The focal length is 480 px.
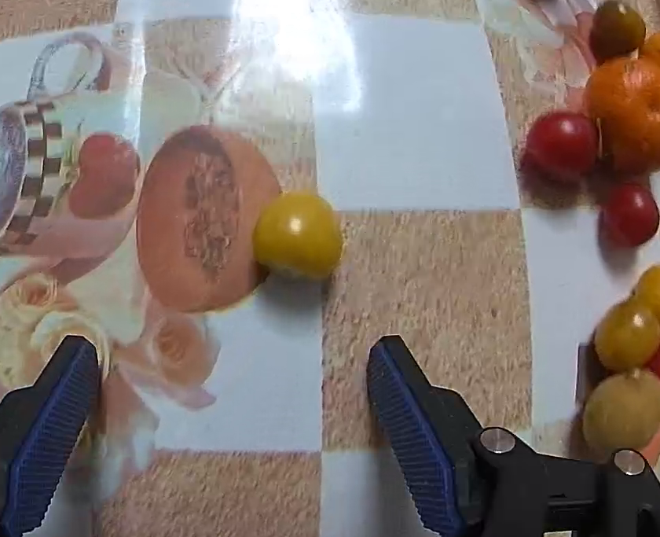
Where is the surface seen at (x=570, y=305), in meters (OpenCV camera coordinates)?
(0.077, 0.013, 0.140)

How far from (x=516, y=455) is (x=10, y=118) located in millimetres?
164

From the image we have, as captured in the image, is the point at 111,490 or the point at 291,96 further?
the point at 291,96

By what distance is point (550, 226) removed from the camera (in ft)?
0.469

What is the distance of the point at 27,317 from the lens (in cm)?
11.8

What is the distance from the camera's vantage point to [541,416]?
0.135 meters

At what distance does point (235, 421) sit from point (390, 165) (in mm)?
83

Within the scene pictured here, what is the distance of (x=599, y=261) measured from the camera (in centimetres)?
14.4

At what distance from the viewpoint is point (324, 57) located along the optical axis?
0.460 ft

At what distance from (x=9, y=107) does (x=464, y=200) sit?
5.80 inches

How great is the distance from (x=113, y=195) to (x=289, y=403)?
3.00 inches

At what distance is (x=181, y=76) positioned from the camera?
0.134 m

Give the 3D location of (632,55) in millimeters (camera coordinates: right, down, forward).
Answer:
(120, -74, 145)

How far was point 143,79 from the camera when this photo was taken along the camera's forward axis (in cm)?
13.2

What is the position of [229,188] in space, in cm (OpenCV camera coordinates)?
(-2.8, -2.2, 13.1)

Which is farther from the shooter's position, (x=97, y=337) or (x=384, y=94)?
(x=384, y=94)

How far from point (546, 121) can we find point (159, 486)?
0.151 metres

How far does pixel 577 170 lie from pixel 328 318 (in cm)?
8.7

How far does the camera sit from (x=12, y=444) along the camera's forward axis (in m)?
0.068

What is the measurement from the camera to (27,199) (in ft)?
0.402
